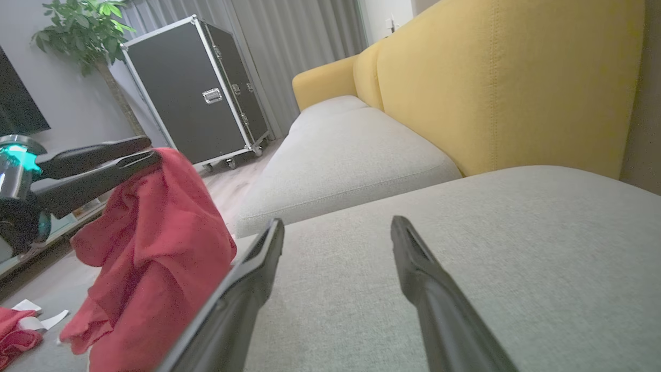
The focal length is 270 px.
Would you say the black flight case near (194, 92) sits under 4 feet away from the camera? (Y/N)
N

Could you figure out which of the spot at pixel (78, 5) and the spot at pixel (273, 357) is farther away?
the spot at pixel (78, 5)

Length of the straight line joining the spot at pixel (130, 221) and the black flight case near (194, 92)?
approx. 8.5 feet

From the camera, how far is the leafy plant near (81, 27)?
approx. 7.9 feet

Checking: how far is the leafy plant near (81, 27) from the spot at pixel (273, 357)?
approx. 11.5 feet

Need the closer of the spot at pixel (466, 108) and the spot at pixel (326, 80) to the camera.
the spot at pixel (466, 108)

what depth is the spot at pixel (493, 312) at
approx. 0.6 feet

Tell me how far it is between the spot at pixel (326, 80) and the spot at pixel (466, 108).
approx. 7.3 feet

